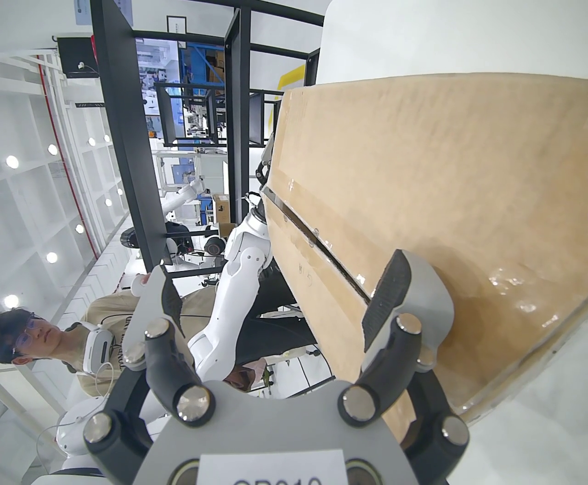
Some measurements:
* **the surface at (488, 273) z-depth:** 7.5 centimeters.
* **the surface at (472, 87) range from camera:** 7.9 centimeters.
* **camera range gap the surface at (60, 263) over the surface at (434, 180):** 370.1 centimeters.
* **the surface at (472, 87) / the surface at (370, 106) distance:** 5.8 centimeters.
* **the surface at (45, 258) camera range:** 351.2 centimeters.
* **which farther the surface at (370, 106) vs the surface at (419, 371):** The surface at (370, 106).
